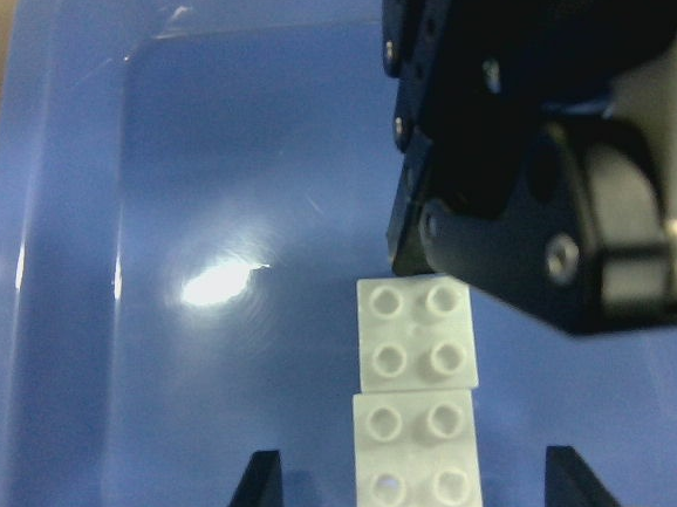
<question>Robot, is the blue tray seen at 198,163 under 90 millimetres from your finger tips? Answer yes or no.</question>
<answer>No</answer>
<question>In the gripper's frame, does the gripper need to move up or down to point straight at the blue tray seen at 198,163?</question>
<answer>Up</answer>
